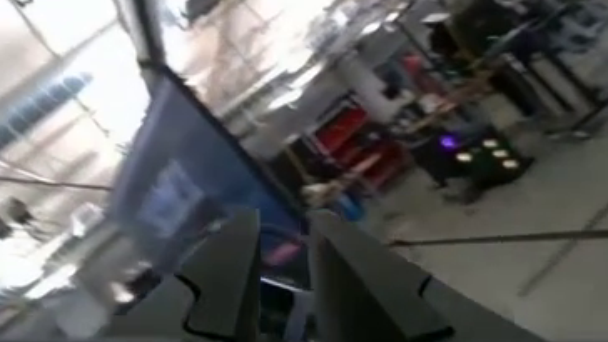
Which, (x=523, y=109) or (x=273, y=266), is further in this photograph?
(x=523, y=109)

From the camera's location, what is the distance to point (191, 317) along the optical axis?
6.3 centimetres

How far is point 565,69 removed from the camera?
4.660 metres

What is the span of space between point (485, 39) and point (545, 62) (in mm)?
506

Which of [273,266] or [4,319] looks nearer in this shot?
[273,266]

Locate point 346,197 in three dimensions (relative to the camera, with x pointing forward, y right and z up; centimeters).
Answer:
(538.2, 39.2, -25.1)

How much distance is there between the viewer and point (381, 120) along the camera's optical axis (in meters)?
5.322

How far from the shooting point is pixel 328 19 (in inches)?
205.83

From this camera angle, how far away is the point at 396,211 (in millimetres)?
5706

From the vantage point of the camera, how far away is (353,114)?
5.342m

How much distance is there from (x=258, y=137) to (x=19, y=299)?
103.69 inches

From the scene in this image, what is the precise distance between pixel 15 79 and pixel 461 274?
336.7 centimetres

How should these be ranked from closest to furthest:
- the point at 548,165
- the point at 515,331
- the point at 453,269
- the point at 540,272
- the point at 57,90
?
the point at 515,331, the point at 540,272, the point at 57,90, the point at 453,269, the point at 548,165

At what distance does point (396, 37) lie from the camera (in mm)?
5354

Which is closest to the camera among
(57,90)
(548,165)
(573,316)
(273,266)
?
(273,266)

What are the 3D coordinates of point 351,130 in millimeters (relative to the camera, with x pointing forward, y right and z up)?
(5335, 441, 394)

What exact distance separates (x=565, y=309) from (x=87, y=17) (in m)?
3.278

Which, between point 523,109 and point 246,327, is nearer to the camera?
point 246,327

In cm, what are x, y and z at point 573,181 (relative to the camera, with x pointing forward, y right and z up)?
(391.4, 179.5, -5.8)

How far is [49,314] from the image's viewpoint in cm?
469.7

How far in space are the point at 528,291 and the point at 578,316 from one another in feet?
1.610

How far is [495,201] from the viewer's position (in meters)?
4.637

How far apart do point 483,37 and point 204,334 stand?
16.551 feet
